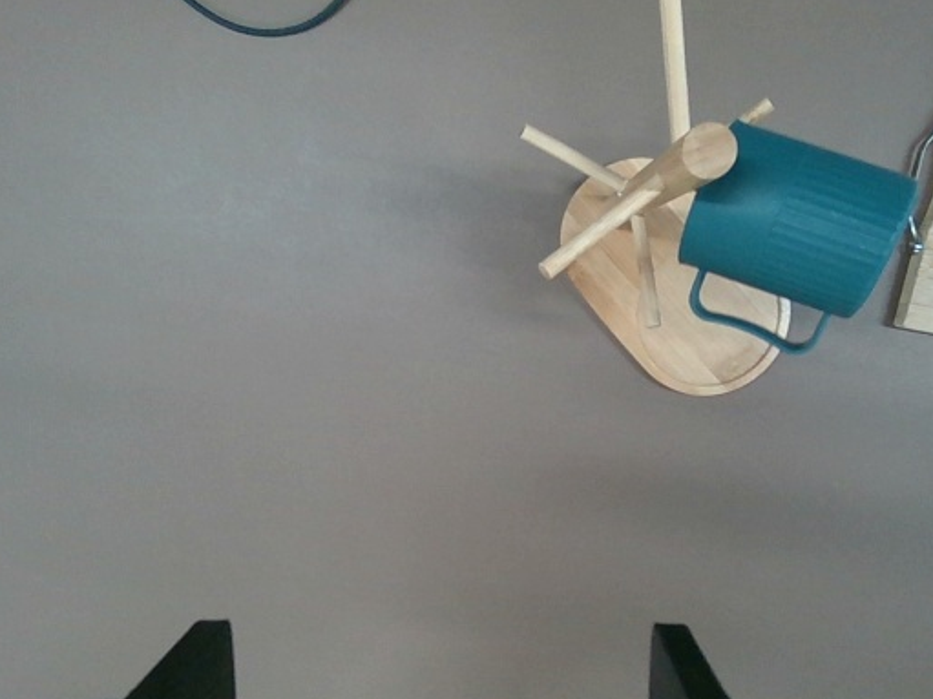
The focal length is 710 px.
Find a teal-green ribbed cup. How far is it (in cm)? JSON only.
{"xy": [802, 225], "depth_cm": 34.4}
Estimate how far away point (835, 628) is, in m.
0.64
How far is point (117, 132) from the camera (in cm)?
58.8
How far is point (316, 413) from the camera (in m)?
0.62
